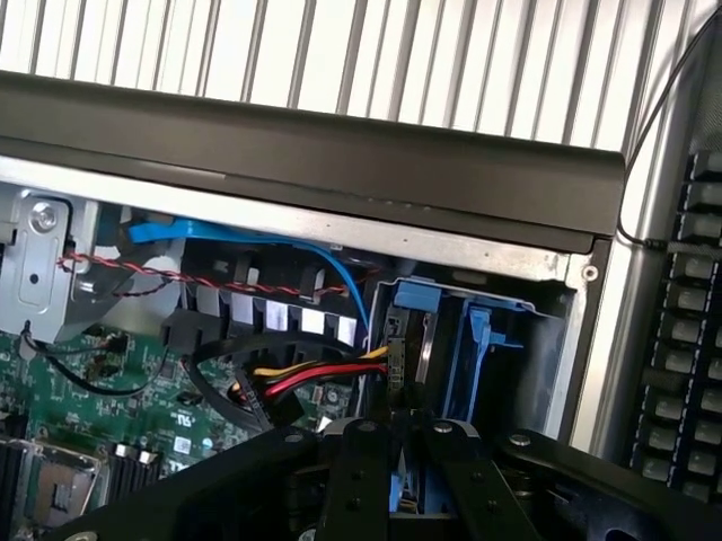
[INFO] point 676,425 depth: 0.266 m
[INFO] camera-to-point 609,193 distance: 0.143 m
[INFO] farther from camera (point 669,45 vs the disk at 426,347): point 669,45
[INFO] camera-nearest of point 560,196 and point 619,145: point 560,196
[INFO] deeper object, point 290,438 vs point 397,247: point 397,247
